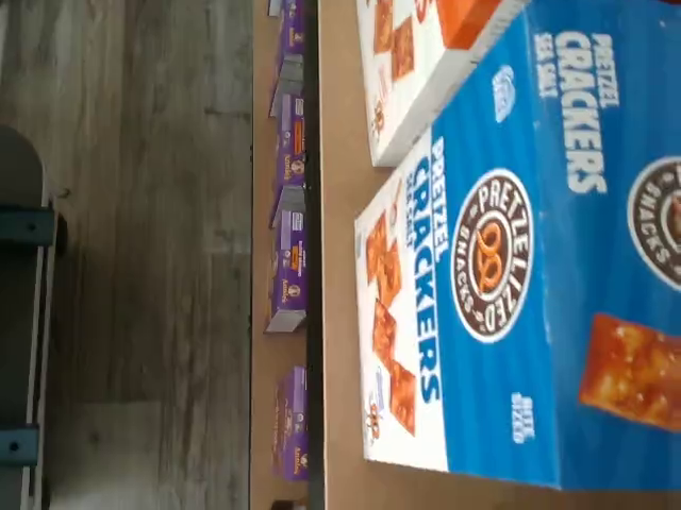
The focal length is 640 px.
- depth reading for the spot at [636, 105]: 18.7 cm
- the spot at [138, 316] camera distance: 105.8 cm
- the spot at [221, 186] depth: 114.9 cm
- camera depth of the spot at [646, 278]: 17.3 cm
- estimated depth of the spot at [87, 115]: 113.2 cm
